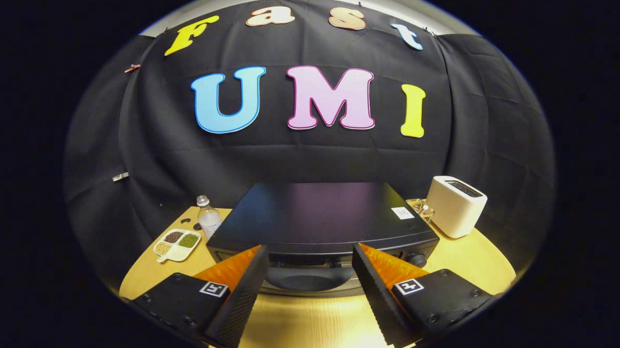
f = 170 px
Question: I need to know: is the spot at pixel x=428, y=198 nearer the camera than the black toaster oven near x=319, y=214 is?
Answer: nope

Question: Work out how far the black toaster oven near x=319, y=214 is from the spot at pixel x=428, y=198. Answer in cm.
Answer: 49.8cm

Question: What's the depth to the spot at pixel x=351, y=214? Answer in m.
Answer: 0.258m

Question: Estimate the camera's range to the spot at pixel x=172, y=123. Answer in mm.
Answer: 537mm

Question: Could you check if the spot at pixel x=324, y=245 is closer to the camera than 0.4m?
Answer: yep

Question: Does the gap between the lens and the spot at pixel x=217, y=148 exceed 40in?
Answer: nope

